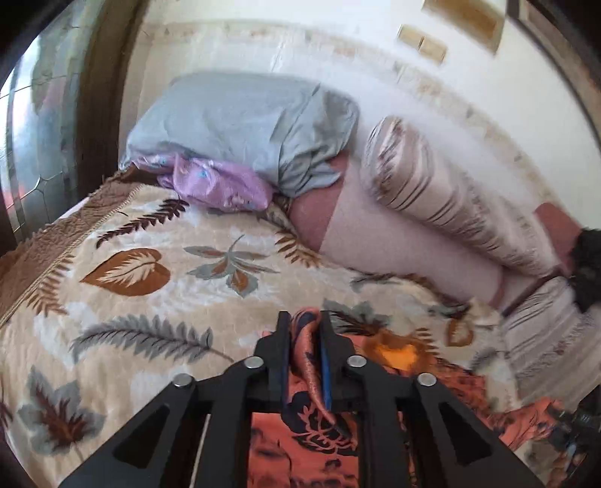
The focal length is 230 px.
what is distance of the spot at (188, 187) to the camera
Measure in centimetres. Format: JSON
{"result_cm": 41.4}
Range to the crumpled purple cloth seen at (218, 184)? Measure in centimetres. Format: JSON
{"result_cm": 42.2}
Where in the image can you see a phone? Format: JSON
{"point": null}
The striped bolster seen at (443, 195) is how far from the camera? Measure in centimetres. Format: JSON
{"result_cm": 38.8}
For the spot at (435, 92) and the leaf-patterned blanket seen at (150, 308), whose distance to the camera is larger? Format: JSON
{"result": "spot at (435, 92)"}
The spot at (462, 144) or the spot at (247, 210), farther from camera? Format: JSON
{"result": "spot at (462, 144)"}
